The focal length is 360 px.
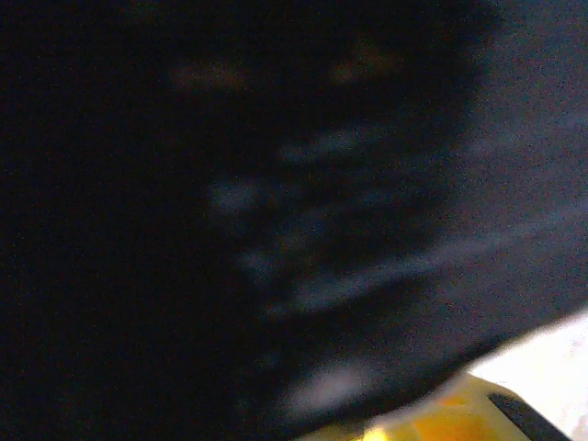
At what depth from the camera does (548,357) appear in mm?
152

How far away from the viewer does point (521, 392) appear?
152 millimetres

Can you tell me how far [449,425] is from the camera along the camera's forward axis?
5.9 centimetres

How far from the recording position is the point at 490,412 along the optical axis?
5.8cm

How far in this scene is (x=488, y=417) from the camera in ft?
0.187
